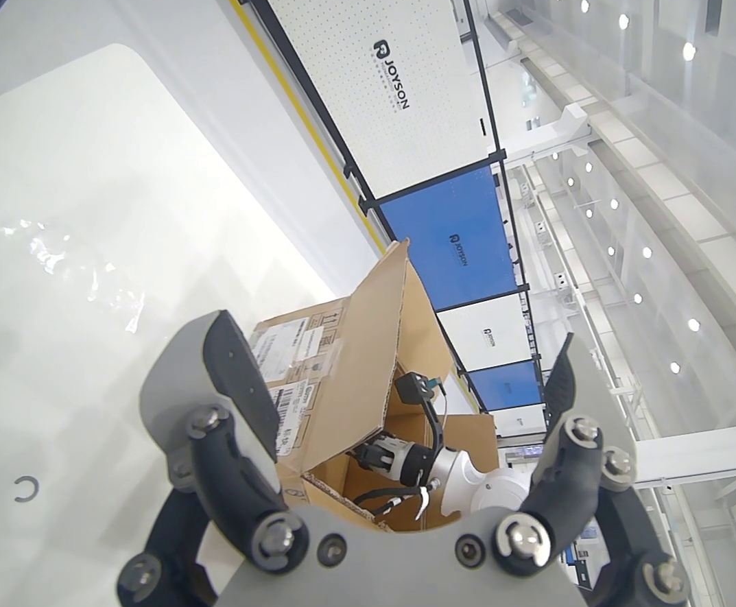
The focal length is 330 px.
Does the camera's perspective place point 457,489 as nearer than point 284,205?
Yes

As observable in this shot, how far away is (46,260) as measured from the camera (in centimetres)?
29.7

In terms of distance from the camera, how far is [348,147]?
95.08 inches

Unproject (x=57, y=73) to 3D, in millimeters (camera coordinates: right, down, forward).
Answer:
(-307, -227, 335)

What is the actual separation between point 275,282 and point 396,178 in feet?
7.267

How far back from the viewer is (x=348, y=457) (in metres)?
0.599

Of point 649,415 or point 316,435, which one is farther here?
point 649,415

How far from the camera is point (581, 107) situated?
5536mm

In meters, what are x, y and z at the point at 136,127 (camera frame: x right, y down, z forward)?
(-0.272, -0.207, 0.406)

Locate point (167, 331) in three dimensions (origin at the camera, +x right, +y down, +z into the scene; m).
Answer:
(-0.221, 0.031, 0.378)

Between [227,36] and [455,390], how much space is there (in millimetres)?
3985

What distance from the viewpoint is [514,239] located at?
2.808m

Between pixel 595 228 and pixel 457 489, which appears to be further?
pixel 595 228

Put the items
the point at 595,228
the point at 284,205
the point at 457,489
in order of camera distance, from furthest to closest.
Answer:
1. the point at 595,228
2. the point at 284,205
3. the point at 457,489

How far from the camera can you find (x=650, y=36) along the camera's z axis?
434.2 cm

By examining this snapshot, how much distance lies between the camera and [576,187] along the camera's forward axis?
21.853ft

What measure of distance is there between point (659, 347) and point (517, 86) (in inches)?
228.92

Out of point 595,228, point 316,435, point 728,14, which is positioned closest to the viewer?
point 316,435

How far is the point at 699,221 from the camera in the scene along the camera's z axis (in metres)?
4.184

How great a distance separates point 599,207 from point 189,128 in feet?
25.199

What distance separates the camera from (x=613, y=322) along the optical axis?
587.4 centimetres

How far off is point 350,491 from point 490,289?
3009mm

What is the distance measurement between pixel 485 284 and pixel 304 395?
10.287 ft
